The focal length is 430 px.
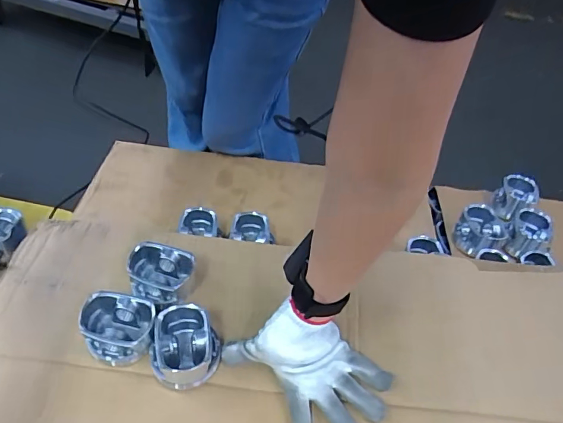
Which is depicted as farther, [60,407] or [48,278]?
[48,278]

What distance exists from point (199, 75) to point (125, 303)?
457 millimetres

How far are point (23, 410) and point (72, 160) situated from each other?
1673 millimetres

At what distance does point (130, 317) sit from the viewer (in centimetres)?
48.2

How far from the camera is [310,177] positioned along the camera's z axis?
0.733 m

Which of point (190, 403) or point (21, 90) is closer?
point (190, 403)

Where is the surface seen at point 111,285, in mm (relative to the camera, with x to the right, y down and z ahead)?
(-209, 91, 534)

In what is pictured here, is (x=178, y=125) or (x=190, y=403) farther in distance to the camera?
(x=178, y=125)

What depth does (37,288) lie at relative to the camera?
0.517 meters

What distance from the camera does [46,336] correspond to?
1.585 ft

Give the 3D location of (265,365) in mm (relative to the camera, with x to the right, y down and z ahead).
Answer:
(-18, 170, 480)

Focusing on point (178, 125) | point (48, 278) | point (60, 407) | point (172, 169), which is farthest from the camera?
point (178, 125)

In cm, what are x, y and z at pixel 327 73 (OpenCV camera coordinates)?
(8.7, -26.0, 81.6)

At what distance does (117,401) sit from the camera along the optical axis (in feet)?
1.447

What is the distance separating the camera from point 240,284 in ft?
1.833

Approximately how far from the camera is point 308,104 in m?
0.835

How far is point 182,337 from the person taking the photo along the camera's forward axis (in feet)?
1.615

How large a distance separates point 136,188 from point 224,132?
0.176 metres

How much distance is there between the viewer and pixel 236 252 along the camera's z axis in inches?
23.43

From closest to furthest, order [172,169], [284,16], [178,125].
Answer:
[284,16] < [172,169] < [178,125]

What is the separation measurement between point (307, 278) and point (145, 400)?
0.210 m

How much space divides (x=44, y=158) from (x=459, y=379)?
1853mm

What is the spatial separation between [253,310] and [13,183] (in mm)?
1586
